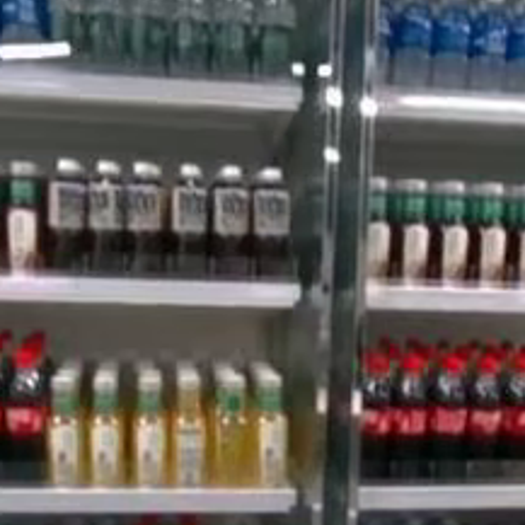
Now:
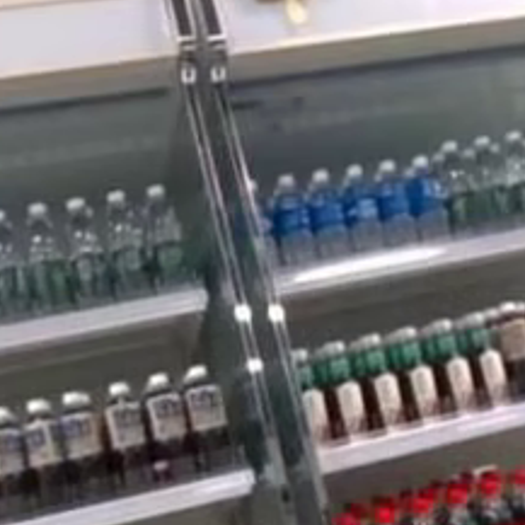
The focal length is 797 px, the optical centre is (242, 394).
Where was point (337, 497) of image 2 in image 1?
[374, 331]
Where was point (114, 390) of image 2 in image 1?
[186, 171]
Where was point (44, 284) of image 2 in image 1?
[141, 40]
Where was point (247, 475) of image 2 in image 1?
[294, 289]
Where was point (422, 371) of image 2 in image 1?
[496, 232]
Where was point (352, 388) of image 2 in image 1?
[421, 231]
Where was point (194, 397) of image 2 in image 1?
[262, 200]
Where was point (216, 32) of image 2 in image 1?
out of view
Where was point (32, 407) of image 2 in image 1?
[102, 168]
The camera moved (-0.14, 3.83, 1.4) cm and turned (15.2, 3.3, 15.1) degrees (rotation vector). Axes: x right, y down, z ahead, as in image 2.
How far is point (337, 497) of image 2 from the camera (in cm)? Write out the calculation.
Match in image 1: (374, 331)
Lens distortion: small
Corrected for the turn = (374, 331) rotated by (-15.2, -3.3, -15.1) degrees = (335, 515)
Parallax in y = 515 - 497 = 18 px
Pixels from centre = 515 - 394 = 121 px
Depth = (focal length * move down - pixels from centre * move ahead) / parallax = (797 * 3.83 - 121 * 1.4) / 18 = (3052.51 - 169.4) / 18 = 2883.11 / 18 = 160.2 cm
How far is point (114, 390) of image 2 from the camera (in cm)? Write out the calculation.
Match in image 1: (186, 171)
Lens distortion: small
Corrected for the turn = (186, 171) rotated by (-15.2, -3.3, -15.1) degrees = (115, 412)
Parallax in y = 412 - 390 = 22 px
Pixels from centre = 412 - 394 = 18 px
Depth = (focal length * move down - pixels from centre * move ahead) / parallax = (797 * 3.83 - 18 * 1.4) / 22 = (3052.51 - 25.2) / 22 = 3027.31 / 22 = 137.6 cm
